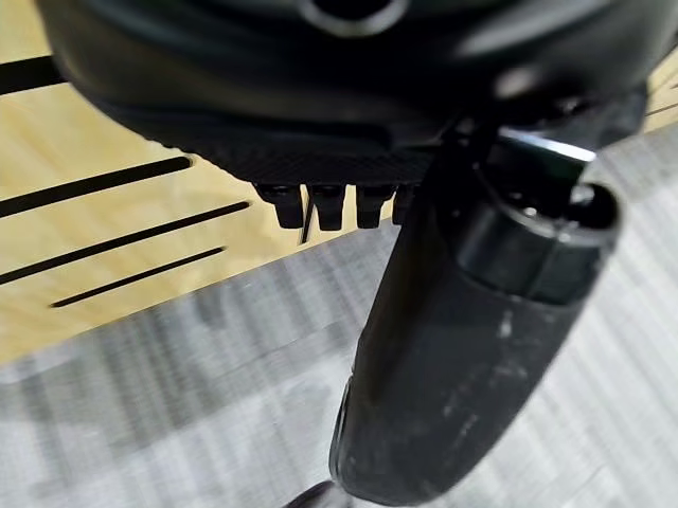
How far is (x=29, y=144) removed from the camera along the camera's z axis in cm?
17.8

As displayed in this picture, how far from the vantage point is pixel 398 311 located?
6.2cm

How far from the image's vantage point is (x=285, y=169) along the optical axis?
0.08 metres

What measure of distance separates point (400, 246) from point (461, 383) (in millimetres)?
28

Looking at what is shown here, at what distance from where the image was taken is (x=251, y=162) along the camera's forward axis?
0.07m

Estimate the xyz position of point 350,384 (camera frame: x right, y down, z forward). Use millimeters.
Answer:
(-1, 30, 82)

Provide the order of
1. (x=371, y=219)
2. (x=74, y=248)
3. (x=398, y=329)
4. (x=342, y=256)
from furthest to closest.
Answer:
(x=342, y=256) → (x=74, y=248) → (x=371, y=219) → (x=398, y=329)

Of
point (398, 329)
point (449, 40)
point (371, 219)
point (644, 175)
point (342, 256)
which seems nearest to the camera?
point (449, 40)

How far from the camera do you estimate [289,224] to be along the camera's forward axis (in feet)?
0.51

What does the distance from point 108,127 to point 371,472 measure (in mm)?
232

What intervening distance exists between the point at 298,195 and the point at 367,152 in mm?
69

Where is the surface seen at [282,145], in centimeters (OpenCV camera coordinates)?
(-1.5, -2.5, 6.5)

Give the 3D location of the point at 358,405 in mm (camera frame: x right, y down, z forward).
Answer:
(1, 33, 77)

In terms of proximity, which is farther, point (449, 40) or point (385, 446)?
point (385, 446)

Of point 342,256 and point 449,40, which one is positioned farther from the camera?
point 342,256

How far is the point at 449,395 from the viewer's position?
0.06 m

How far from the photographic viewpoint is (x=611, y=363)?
2.483 feet

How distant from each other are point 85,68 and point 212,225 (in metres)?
0.33

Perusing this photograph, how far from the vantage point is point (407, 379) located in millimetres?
65

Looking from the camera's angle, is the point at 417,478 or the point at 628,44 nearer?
the point at 628,44

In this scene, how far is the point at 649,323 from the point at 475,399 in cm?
103.6

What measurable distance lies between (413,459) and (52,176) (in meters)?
0.26

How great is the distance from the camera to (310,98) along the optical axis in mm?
51
